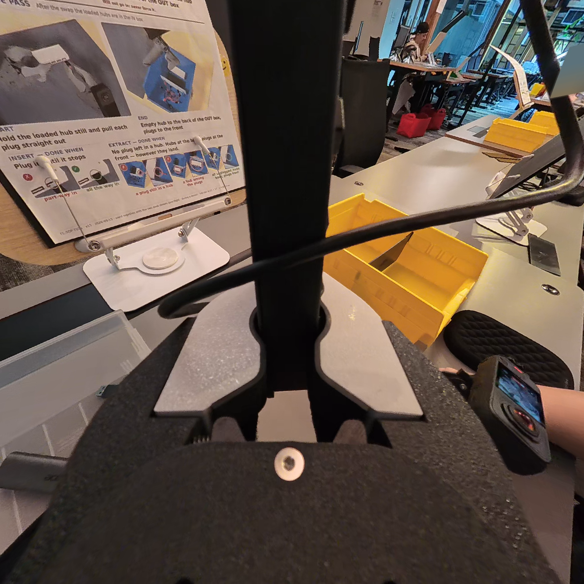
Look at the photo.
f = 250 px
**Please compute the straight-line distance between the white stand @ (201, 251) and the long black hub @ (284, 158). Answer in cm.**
~49.4 centimetres

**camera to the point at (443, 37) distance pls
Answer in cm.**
~328.6 centimetres

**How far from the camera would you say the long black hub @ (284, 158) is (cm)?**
~5.7 centimetres

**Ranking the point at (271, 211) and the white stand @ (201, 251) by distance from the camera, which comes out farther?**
the white stand @ (201, 251)

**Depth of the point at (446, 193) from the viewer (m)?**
~0.943 metres

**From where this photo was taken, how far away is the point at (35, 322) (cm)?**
~36.3 centimetres

